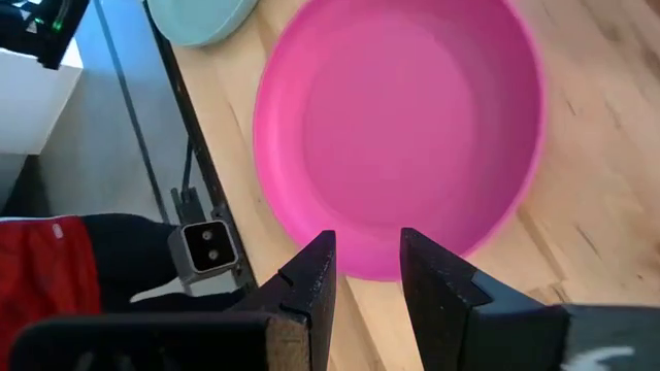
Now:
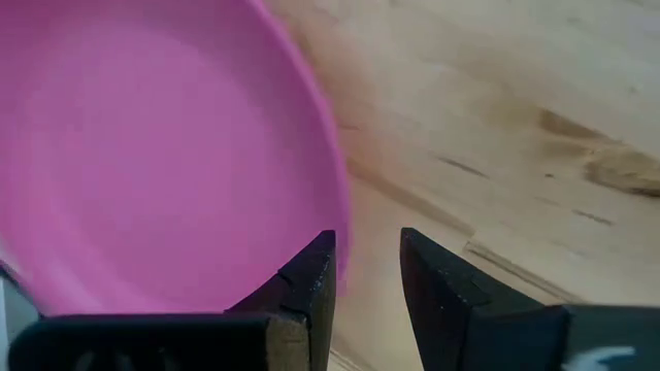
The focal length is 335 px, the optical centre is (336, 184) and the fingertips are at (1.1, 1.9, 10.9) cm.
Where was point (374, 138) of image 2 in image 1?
[545, 195]
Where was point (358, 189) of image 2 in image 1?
[513, 221]
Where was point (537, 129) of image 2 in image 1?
[651, 249]
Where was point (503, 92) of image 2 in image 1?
[646, 214]
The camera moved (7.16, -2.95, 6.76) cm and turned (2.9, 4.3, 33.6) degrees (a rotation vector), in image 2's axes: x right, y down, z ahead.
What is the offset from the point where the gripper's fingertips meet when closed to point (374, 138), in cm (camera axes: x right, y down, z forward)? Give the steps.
Match in image 1: (545, 195)
Lens distortion: small
Without the rotation = (545, 195) rotated by (-2.9, -4.3, -33.6) degrees = (489, 105)
Parallax in x = 489 − 374 = 115 px
Pixels from centre = 489 − 336 = 153 px
Depth = (focal length × move right − pixels from centre × move ahead) / parallax = (335 × 7.16 − 153 × 6.76) / 115 = (2398.6 − 1034.28) / 115 = 1364.32 / 115 = 11.9 cm
Right of the camera = (x − centre x) × depth / focal length = (374 − 336) × 11.9 / 335 = 1.3 cm
Down from the camera = (y − centre y) × depth / focal length = (138 − 184) × 11.9 / 335 = -1.6 cm
Offset = (right, down, depth) − fingertips = (1.3, -1.6, 11.9) − (1.1, 1.9, 10.9) = (0.2, -3.5, 1.0) cm
Between the fingers? no
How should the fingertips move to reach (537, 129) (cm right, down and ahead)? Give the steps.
Match in image 1: (651, 249)
Lens distortion: small
Without the rotation = (651, 249) rotated by (-2.9, -4.3, -33.6) degrees = (596, 94)
Parallax in x = 596 − 537 = 59 px
Pixels from centre = 596 − 336 = 260 px
Depth = (focal length × move right − pixels from centre × move ahead) / parallax = (335 × 7.16 − 260 × 6.76) / 59 = (2398.6 − 1757.6) / 59 = 641 / 59 = 10.9 cm
Right of the camera = (x − centre x) × depth / focal length = (537 − 336) × 10.9 / 335 = 6.5 cm
Down from the camera = (y − centre y) × depth / focal length = (129 − 184) × 10.9 / 335 = -1.8 cm
Offset = (right, down, depth) − fingertips = (6.5, -1.8, 10.9) − (1.1, 1.9, 10.9) = (5.4, -3.7, 0.0) cm
Between the fingers? no
